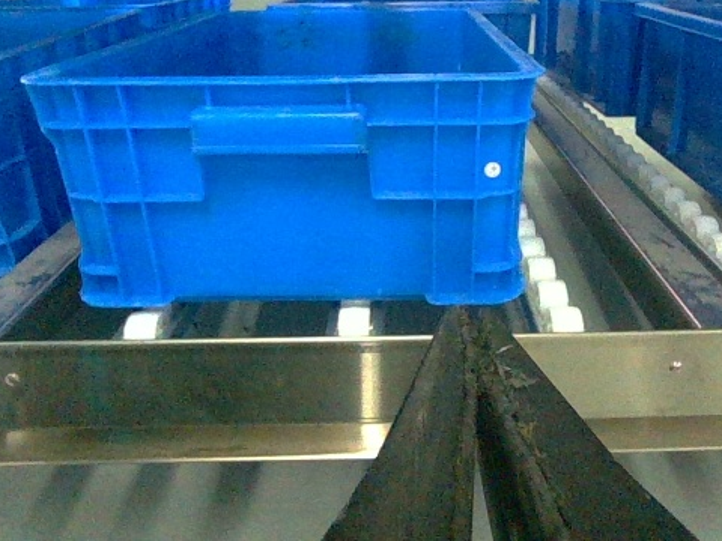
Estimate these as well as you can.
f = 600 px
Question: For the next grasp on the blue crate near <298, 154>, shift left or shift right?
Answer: Left, no doubt.

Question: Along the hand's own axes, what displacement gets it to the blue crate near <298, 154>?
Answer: Shift 79 millimetres left, 96 millimetres down and 257 millimetres forward.

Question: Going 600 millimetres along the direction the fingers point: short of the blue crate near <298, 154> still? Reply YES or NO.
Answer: NO.

